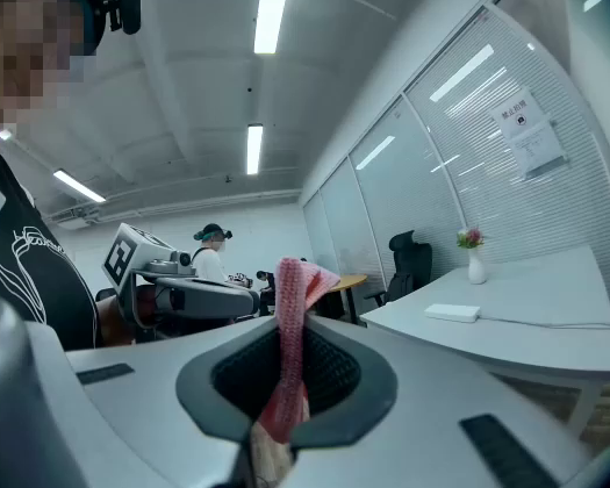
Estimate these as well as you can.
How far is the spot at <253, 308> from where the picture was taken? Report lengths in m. About 0.17 meters.
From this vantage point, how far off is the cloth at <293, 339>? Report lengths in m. The cloth at <293, 339> sits about 0.09 meters away.
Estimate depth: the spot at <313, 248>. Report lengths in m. About 4.26 meters from the camera.
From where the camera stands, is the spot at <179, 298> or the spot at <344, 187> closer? The spot at <179, 298> is closer to the camera.
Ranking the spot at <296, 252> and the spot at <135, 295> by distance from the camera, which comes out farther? My answer is the spot at <296, 252>.
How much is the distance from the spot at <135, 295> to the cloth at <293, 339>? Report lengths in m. Around 0.17 meters.
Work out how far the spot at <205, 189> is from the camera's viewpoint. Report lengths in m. Roughly 3.72 meters.
